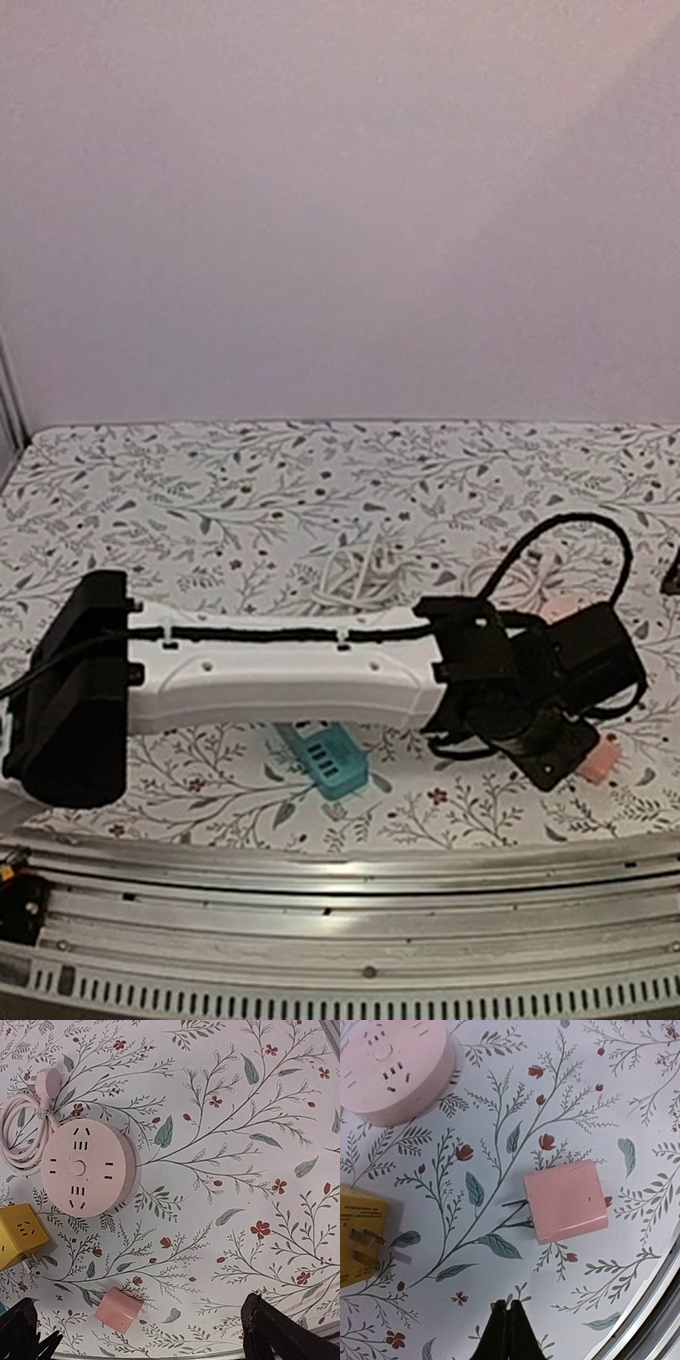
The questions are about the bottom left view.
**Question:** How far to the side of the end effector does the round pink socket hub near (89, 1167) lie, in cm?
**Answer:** 4.6 cm left

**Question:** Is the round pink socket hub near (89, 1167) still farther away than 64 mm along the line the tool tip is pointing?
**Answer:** yes

